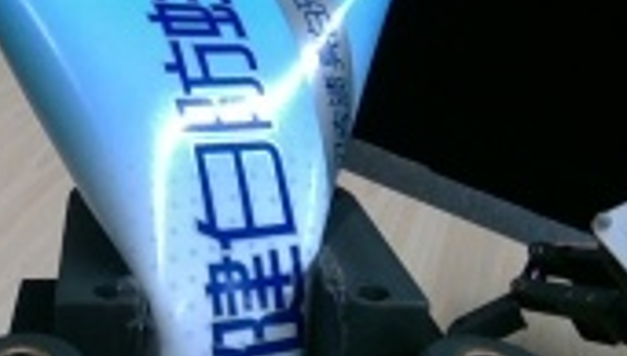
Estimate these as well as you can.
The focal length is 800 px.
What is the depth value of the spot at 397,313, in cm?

7.7

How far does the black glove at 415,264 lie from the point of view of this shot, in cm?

black glove not found

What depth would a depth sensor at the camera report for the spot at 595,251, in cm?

42.9

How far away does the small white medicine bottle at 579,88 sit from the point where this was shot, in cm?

small white medicine bottle not found

